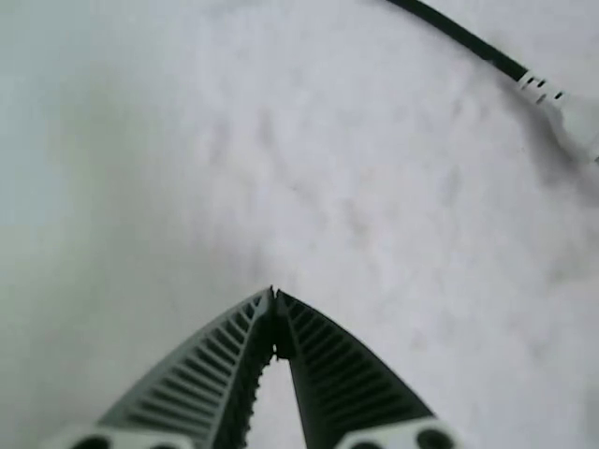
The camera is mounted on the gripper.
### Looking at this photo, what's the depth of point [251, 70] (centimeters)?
approximately 18 cm

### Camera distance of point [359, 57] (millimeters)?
approximately 171 mm

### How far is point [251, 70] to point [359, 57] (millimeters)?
approximately 46 mm

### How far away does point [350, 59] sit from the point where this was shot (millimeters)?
approximately 172 mm

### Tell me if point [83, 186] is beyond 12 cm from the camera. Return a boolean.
true

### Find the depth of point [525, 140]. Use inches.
approximately 6 in

